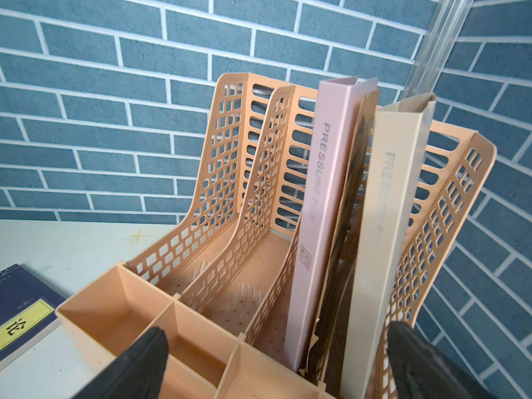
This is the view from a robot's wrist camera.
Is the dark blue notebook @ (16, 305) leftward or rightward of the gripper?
It's left for the dark blue notebook @ (16, 305).
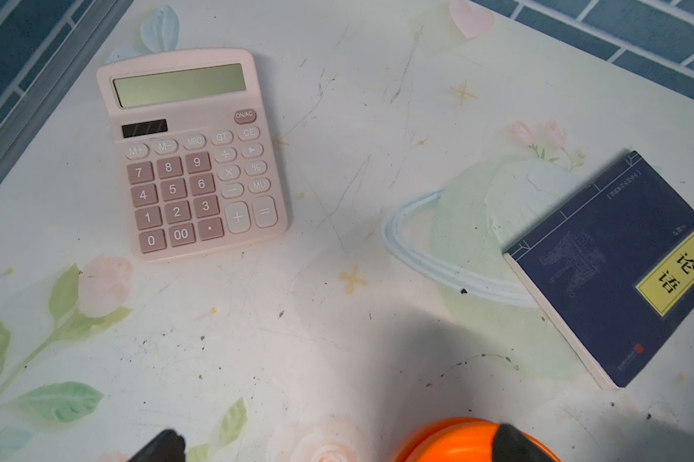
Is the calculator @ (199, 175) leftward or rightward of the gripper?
It's left for the calculator @ (199, 175).
